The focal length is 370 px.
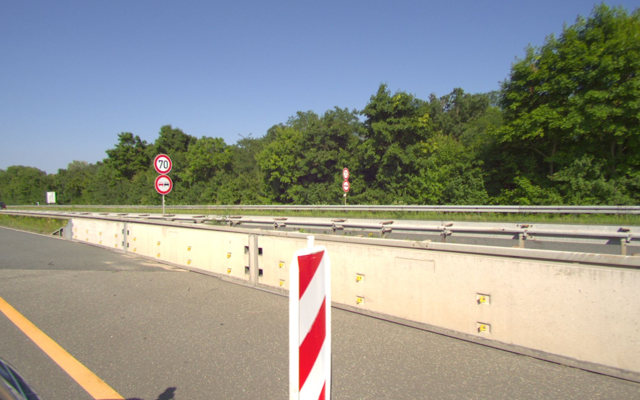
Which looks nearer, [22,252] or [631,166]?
[22,252]

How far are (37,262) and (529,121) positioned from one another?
2013 centimetres

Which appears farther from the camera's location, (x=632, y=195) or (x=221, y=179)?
(x=221, y=179)

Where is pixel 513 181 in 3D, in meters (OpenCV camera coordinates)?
(10.70, -1.02, 20.72)

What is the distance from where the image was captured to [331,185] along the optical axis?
28.7 meters

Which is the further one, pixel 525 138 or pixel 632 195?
pixel 525 138

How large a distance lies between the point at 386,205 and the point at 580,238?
50.9 ft

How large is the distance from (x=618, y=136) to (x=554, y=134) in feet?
8.08

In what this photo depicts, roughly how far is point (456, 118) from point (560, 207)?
3253 centimetres

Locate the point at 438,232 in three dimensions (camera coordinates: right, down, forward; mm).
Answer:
(2452, 656, 7705)

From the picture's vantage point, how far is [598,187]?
58.3 feet

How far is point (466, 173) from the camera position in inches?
878

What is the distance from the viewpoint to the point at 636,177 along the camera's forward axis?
56.2 feet

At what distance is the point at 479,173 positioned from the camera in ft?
71.2

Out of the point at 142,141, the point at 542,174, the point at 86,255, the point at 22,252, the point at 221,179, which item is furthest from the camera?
the point at 142,141

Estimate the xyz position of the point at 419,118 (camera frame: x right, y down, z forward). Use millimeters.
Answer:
(6265, -4995, 23268)

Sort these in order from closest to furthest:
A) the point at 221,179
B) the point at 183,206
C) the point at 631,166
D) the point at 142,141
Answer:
1. the point at 631,166
2. the point at 221,179
3. the point at 183,206
4. the point at 142,141

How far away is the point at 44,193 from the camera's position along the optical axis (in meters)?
72.2

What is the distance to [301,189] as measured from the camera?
29383 millimetres

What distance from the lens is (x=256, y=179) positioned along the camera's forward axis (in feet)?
135

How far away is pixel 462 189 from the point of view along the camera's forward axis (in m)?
21.8

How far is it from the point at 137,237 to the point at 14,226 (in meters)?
18.9

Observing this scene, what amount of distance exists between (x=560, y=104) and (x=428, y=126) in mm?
7315
